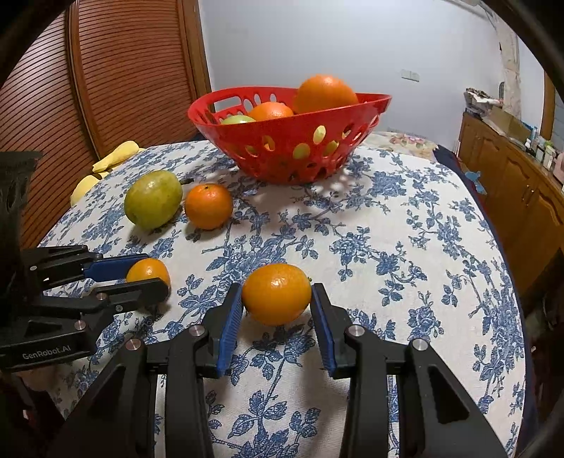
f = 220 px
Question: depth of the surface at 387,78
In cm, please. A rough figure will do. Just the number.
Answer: 131

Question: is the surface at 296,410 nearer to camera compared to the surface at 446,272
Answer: Yes

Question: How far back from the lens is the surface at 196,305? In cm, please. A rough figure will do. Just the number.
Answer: 14

